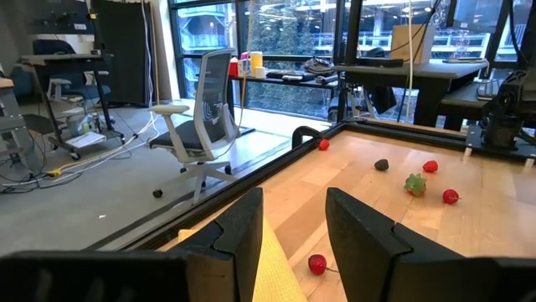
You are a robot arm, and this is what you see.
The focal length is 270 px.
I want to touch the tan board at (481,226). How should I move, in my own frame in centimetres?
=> Right: 29.8 centimetres, down: 18.0 centimetres and forward: 23.7 centimetres
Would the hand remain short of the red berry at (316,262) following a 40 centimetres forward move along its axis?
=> No
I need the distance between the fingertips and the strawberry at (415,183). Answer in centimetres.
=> 43.1 centimetres
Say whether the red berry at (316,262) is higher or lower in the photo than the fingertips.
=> Lower
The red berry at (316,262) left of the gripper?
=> No
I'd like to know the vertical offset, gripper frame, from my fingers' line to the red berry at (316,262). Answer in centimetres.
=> Down: 17.1 centimetres
